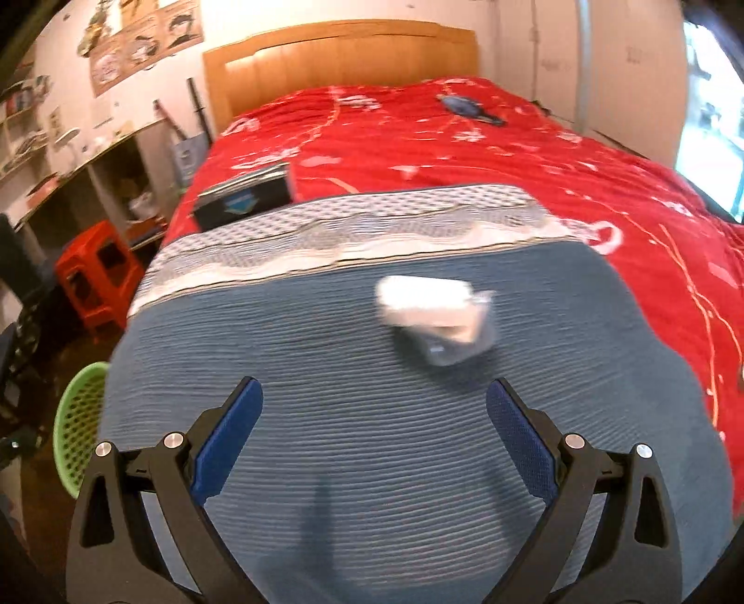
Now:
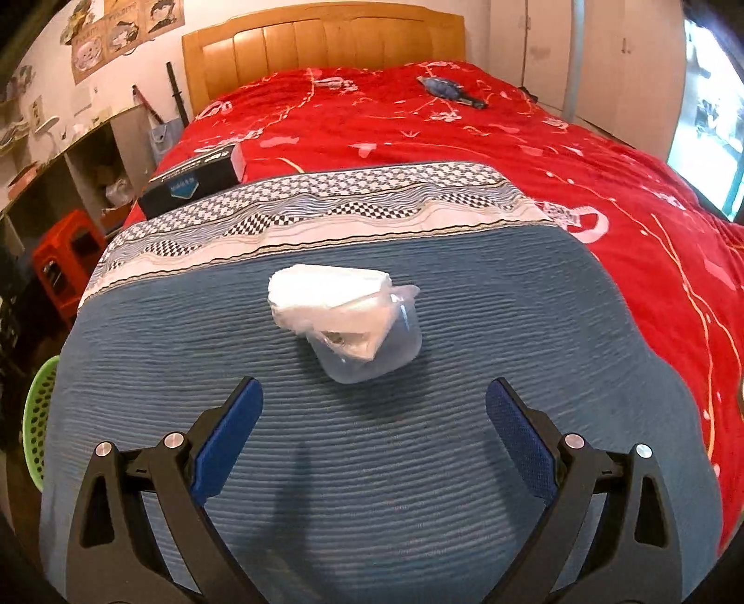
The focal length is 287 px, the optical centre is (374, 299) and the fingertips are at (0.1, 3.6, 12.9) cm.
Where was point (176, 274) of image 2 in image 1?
[252, 283]
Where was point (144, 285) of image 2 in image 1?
[217, 294]
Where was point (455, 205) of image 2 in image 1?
[496, 224]
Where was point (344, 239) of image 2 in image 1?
[411, 255]
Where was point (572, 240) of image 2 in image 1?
[593, 253]
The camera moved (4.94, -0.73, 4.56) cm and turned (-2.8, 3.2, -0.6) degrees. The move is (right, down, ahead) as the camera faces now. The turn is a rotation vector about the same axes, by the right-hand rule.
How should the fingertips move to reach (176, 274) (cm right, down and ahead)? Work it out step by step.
Match in image 1: (252, 283)
Lens distortion: too large to triangulate
Estimated depth ≈ 23.6 cm
Right of the camera ≈ -19.8 cm
Down from the camera ≈ -2.5 cm
Offset = (right, down, depth) - fingertips = (-19.8, -2.5, 23.6) - (0.1, 3.6, 12.9) = (-19.9, -6.1, 10.7) cm
Would the fingertips close on that exact spot? no
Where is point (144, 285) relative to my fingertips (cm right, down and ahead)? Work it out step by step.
Match in image 1: (217, 294)
Lens distortion: too large to triangulate
Estimated depth ≈ 22.1 cm
Right of the camera ≈ -23.3 cm
Down from the camera ≈ -1.4 cm
Offset = (right, down, depth) - fingertips = (-23.3, -1.4, 22.1) - (0.1, 3.6, 12.9) = (-23.4, -5.0, 9.2) cm
Would the fingertips close on that exact spot? no
